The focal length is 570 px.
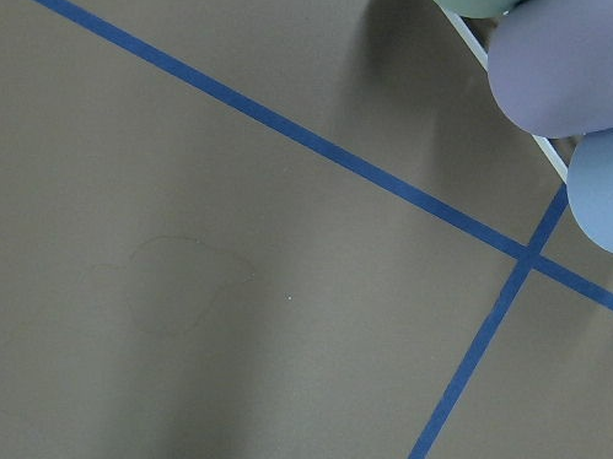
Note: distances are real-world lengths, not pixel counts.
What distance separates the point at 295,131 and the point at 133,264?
13.8cm

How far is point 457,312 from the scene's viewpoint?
1.230 feet

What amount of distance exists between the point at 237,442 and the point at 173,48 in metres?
0.26

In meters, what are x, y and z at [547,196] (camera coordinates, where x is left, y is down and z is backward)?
(-0.157, -0.021, -0.367)

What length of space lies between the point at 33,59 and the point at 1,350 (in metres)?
0.19

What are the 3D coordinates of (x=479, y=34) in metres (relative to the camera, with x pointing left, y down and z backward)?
(-0.109, -0.122, -0.350)

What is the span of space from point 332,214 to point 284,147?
5.3 centimetres

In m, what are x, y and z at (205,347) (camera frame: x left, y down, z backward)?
(0.067, 0.079, -0.380)

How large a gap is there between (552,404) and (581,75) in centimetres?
23.2

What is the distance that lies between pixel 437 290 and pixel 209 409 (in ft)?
0.56

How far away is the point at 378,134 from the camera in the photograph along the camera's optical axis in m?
0.37

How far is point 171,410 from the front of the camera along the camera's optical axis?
0.38 m

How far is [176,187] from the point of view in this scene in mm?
371

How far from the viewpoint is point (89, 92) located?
367 millimetres

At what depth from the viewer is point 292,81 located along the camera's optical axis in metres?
0.36

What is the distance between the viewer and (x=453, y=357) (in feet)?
1.24

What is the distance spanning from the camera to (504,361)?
1.237ft

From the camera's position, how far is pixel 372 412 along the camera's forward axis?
382 mm
